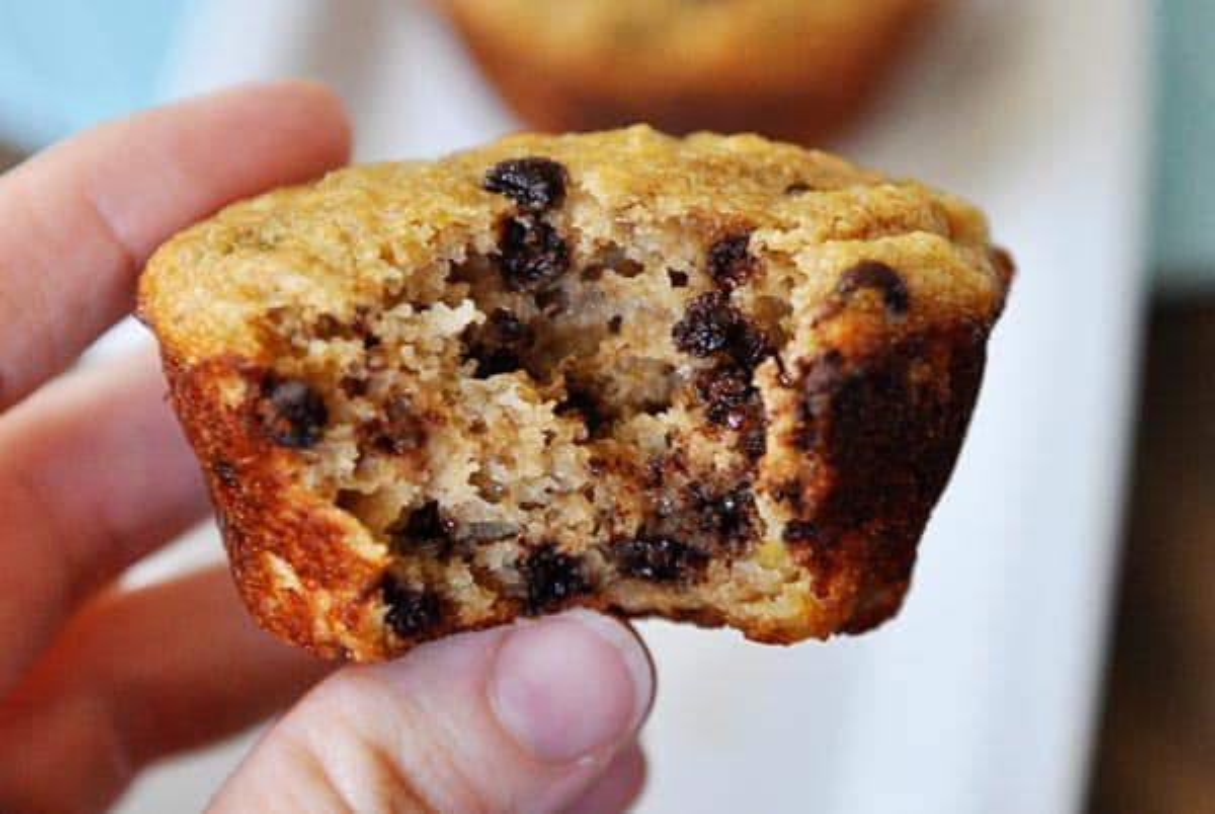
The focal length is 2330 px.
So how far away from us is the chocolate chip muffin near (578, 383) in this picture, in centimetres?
19.1cm from the camera.
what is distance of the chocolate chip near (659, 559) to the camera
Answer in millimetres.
I'd estimate 186mm.
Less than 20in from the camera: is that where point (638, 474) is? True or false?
True
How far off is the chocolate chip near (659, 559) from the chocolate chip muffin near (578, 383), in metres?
0.016m
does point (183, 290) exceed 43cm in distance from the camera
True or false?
False
